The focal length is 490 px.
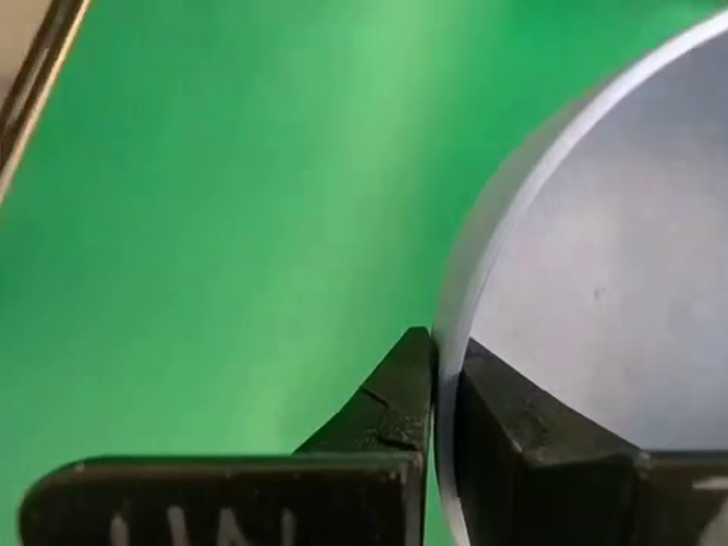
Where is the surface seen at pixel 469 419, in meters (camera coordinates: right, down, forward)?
(0.017, 0.024, 0.080)

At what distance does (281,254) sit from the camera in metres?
0.34

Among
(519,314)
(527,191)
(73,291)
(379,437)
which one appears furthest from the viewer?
(73,291)

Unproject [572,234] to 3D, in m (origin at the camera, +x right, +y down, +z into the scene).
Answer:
(0.052, -0.010, 0.120)

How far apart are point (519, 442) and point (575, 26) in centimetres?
42.2

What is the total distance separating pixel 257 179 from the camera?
0.35m

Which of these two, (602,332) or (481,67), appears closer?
(602,332)

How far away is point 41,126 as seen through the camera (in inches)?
14.13

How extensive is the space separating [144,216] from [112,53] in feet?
0.43

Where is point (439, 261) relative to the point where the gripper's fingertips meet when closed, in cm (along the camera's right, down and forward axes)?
(3.5, -2.6, 23.3)

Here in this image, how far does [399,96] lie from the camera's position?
1.211 ft

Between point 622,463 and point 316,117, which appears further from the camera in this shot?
point 316,117

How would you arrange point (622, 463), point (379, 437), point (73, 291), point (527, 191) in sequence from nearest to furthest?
point (622, 463), point (379, 437), point (527, 191), point (73, 291)

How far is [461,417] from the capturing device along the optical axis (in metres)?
0.08

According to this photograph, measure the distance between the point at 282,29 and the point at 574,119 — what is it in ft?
1.15

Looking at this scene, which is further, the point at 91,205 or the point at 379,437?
the point at 91,205

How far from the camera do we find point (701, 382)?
14.1 cm

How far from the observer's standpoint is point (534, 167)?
0.280 ft

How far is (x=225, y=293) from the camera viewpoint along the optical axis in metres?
0.33

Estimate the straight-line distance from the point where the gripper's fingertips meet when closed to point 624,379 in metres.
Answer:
0.07

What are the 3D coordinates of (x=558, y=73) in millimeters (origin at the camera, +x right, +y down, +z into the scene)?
(154, -157, 376)

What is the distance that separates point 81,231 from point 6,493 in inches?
6.44

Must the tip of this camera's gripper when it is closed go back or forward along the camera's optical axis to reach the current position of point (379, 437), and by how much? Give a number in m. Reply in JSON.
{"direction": "back", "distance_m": 0.047}

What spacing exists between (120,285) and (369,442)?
316mm

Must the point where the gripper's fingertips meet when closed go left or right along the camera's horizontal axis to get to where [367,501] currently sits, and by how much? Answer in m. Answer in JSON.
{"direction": "left", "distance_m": 0.018}

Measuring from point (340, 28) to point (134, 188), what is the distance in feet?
0.64

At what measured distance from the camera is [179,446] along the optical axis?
31.0 cm
